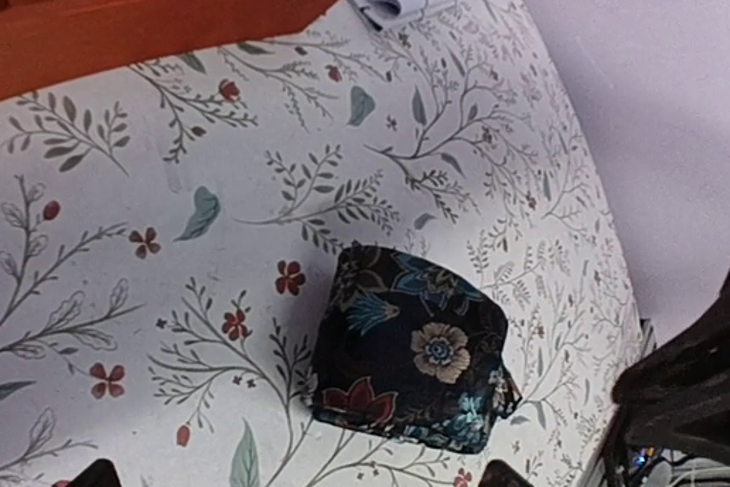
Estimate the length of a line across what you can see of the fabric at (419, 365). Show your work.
True span ≈ 6.9 cm
Edge pixels: (403, 437), (442, 267)
Span in pixels = √((442 − 403)² + (437 − 267)²) = 174 px
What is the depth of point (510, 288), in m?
0.334
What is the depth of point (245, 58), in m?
0.233
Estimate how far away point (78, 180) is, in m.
0.170
